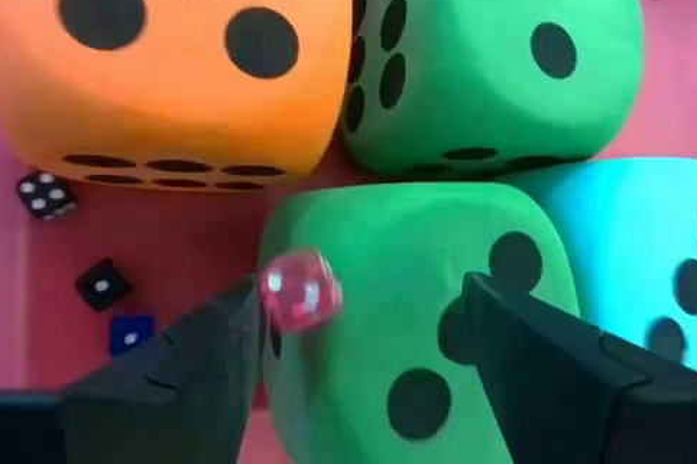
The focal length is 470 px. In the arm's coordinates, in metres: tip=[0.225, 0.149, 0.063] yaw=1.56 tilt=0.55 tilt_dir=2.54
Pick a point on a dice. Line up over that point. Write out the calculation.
Dice: at (437, 307)
Going straight down, the gripper lands at: (368, 289)
Offset right in the image ≈ 0.017 m
Offset up in the image ≈ -0.004 m
Image right, in the arm's axes = (cos(yaw), sin(yaw)) = (cos(1.56), sin(1.56)) = (0.011, 1.000)
Image up, in the arm's axes = (-sin(yaw), cos(yaw)) = (-1.000, 0.011)
Move = offset right · image right + offset up · image up = 0.017 · (0.011, 1.000) + (-0.004) · (-1.000, 0.011) = (0.004, 0.017) m
Goal = tip + move = (0.225, 0.149) + (0.004, 0.017) = (0.229, 0.166) m
Length of the move = √(0.004² + 0.017²) = 0.017 m
Lined up before the move (within 0.02 m)? 0.017 < 0.02, so yes
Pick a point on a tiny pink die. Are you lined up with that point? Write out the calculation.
Tiny pink die: at (295, 291)
Going straight down, the gripper lands at: (368, 289)
Offset right in the image ≈ -0.019 m
Offset up in the image ≈ 0.001 m
Image right, in the arm's axes = (cos(yaw), sin(yaw)) = (cos(1.56), sin(1.56)) = (0.011, 1.000)
Image up, in the arm's axes = (-sin(yaw), cos(yaw)) = (-1.000, 0.011)
Move = offset right · image right + offset up · image up = -0.019 · (0.011, 1.000) + 0.001 · (-1.000, 0.011) = (-0.001, -0.019) m
Goal = tip + move = (0.225, 0.149) + (-0.001, -0.019) = (0.224, 0.130) m
Length of the move = √((-0.001)² + (-0.019)²) = 0.019 m
Lined up (within 0.02 m)? 0.019 < 0.02, so yes
